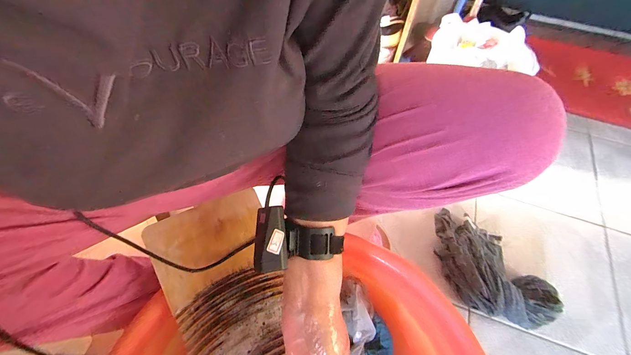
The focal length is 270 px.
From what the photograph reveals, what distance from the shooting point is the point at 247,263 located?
0.409 m

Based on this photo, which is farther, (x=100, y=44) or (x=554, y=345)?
(x=554, y=345)

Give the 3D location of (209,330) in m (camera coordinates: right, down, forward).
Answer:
(-0.153, 0.219, 0.384)

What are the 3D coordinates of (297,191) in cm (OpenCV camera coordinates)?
(-2.2, 1.7, 31.8)

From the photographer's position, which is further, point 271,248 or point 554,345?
point 554,345

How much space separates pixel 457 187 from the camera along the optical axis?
276 mm

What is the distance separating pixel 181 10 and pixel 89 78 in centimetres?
6.1

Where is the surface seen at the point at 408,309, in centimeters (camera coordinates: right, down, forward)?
(16.0, 22.6, 46.2)

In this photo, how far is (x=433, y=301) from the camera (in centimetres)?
41.9

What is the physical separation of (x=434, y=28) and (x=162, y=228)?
76.8 centimetres

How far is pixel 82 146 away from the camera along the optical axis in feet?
0.618

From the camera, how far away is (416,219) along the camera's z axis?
2.128 feet

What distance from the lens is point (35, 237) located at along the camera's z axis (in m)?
0.292

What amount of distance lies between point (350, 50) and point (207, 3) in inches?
4.42

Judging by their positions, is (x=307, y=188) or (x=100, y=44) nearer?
(x=100, y=44)

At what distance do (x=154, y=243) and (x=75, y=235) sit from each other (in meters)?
0.088

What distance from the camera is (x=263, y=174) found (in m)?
0.364

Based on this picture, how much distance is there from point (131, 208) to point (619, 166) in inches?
45.82

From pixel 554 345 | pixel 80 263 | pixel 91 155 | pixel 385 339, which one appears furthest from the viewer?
pixel 554 345

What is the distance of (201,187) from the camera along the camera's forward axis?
328 millimetres

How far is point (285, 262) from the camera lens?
289 millimetres

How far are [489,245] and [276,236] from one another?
547mm

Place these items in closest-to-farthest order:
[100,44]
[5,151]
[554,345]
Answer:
[100,44]
[5,151]
[554,345]
